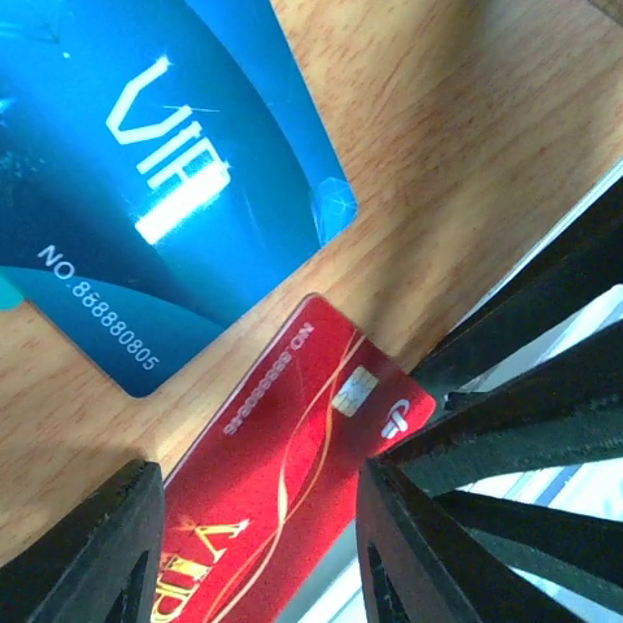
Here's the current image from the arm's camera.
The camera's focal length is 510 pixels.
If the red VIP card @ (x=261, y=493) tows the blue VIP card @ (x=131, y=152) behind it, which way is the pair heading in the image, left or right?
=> right
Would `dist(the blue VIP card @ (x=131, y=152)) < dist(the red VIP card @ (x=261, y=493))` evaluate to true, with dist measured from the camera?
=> yes
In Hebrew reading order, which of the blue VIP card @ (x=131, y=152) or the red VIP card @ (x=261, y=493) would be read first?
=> the red VIP card
